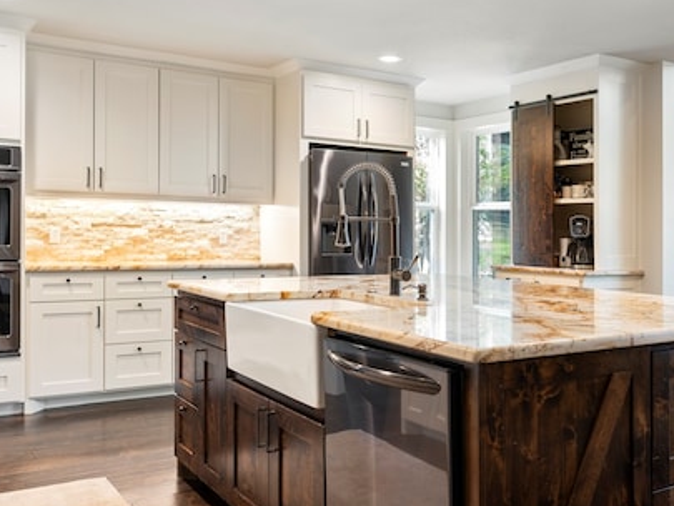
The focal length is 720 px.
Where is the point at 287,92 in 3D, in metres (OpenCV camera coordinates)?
(-0.38, -1.25, 5.69)

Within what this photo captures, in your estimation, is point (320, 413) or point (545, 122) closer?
point (320, 413)

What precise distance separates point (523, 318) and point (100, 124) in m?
3.97

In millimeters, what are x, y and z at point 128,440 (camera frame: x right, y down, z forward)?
(-1121, 1016, 3987)

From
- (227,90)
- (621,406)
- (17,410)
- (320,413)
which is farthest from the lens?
(227,90)

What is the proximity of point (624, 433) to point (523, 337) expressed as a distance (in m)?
0.37

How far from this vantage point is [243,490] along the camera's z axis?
260 cm

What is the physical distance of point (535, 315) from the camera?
204 cm

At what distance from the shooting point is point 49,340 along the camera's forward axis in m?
4.72

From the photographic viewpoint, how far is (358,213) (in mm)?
5654

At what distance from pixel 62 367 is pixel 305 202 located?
79.2 inches

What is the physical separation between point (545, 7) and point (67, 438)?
3621 millimetres

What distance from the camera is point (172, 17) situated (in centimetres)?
450

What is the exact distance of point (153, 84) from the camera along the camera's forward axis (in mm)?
5348

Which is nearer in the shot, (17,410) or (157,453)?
(157,453)

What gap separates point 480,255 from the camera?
7.35m

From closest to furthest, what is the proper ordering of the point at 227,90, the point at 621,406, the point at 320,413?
the point at 621,406, the point at 320,413, the point at 227,90

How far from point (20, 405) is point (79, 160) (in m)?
1.65

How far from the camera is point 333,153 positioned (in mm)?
5523

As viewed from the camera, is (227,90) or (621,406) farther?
(227,90)

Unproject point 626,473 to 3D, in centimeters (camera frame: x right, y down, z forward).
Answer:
(71, 54, 169)

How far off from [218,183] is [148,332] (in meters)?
1.27

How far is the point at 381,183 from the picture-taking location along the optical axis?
5.78m
